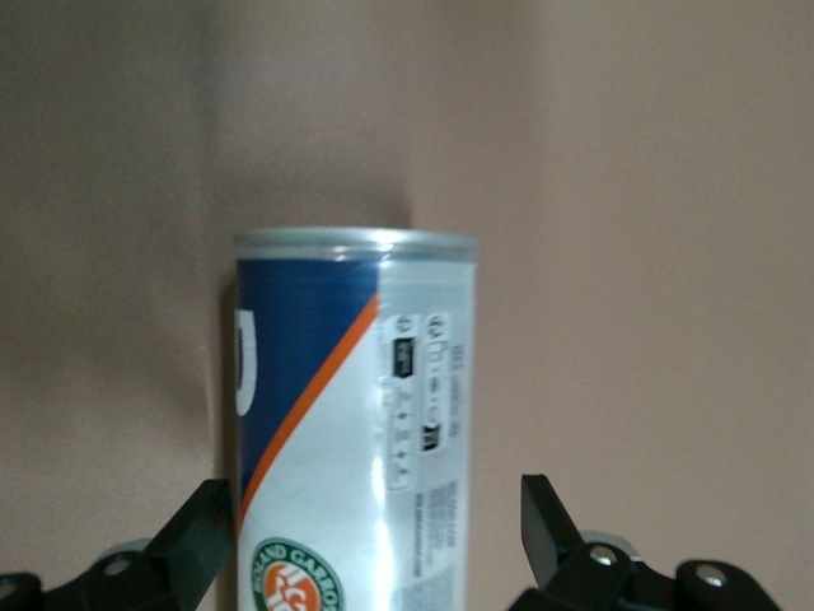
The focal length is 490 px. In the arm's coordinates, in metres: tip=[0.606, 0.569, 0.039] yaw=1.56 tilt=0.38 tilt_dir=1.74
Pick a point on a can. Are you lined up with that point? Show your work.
Can: at (356, 420)
Spot straight below the gripper: (377, 486)
Gap right in the image ≈ -0.016 m
Gap up in the image ≈ 0.033 m
Image right, in the arm's axes = (cos(yaw), sin(yaw)) = (cos(1.56), sin(1.56)) = (0.011, 1.000)
Image up, in the arm's axes = (-sin(yaw), cos(yaw)) = (-1.000, 0.011)
Move = gap right × image right + gap up × image up = -0.016 × (0.011, 1.000) + 0.033 × (-1.000, 0.011) = (-0.033, -0.016) m
New position = tip + move = (0.606, 0.569) + (-0.033, -0.016) = (0.573, 0.553) m
Length of the move = √((-0.033)² + (-0.016)²) = 0.037 m
Lined up (within 0.02 m)? 0.037 ≥ 0.02, so no
